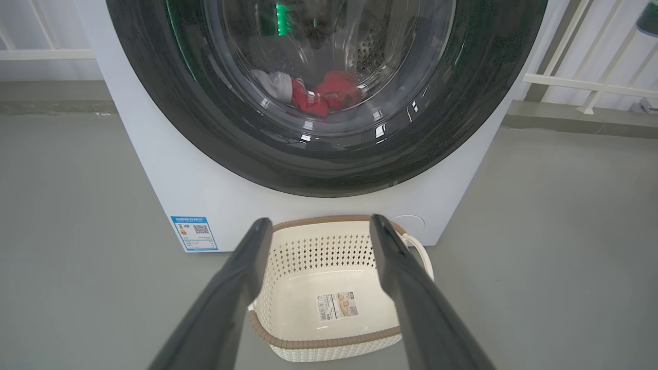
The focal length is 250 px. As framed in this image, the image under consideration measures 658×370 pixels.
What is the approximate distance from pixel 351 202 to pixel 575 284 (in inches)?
21.98

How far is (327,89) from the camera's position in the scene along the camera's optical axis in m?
0.439

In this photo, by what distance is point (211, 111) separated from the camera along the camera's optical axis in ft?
1.064

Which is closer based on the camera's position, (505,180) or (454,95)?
(454,95)

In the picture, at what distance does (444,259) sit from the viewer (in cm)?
58.6

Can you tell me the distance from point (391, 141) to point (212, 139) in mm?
248

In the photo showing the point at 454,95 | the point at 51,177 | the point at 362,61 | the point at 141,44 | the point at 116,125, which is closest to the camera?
the point at 141,44

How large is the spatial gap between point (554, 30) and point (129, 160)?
5.686 feet

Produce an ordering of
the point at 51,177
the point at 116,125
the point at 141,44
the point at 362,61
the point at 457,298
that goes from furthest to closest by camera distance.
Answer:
the point at 116,125
the point at 51,177
the point at 457,298
the point at 362,61
the point at 141,44

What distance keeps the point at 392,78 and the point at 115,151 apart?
93.4 centimetres

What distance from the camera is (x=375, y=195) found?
47.8 centimetres

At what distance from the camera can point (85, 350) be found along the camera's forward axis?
1.326 feet

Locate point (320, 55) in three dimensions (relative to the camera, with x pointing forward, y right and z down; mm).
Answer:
(411, -11, -200)

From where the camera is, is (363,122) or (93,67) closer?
(363,122)

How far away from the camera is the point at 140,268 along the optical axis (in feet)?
1.738

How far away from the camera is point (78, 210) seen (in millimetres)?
640

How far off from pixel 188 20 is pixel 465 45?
0.325m

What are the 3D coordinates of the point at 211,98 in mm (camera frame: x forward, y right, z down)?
(321, -146, -101)

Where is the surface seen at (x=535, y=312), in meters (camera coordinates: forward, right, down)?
(0.498, 0.425, 0.273)

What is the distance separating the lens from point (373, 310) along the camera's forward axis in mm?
488

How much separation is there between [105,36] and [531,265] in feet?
2.901

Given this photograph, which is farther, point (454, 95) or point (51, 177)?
point (51, 177)

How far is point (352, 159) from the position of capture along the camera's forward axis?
0.378m
